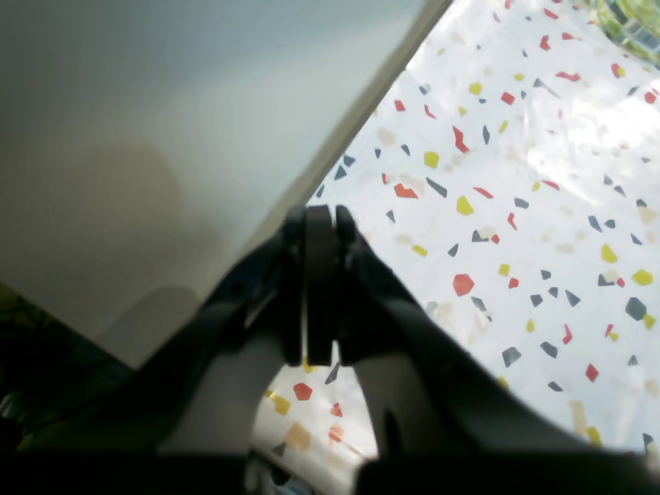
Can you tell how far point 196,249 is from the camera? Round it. 20 cm.
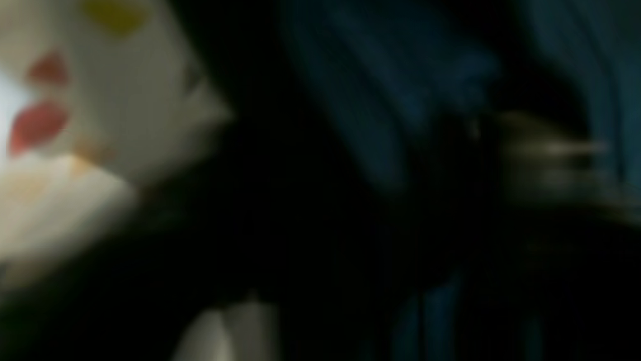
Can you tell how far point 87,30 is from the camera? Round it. 9 cm.
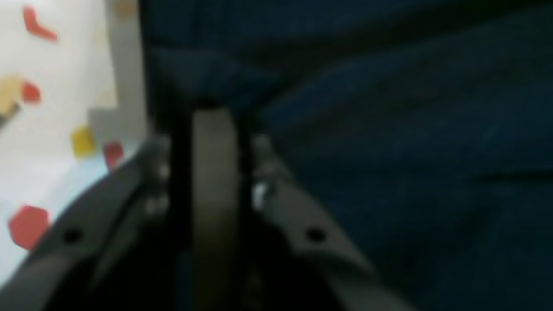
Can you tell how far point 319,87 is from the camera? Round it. 16 cm.
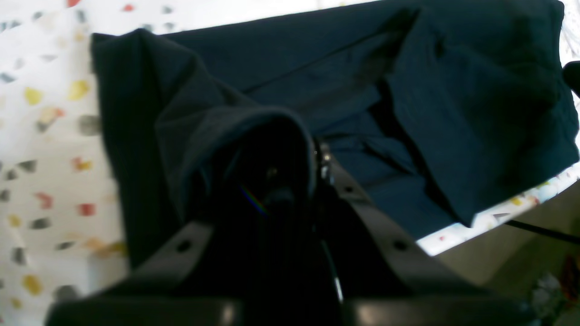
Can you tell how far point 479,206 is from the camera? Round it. 26 cm.
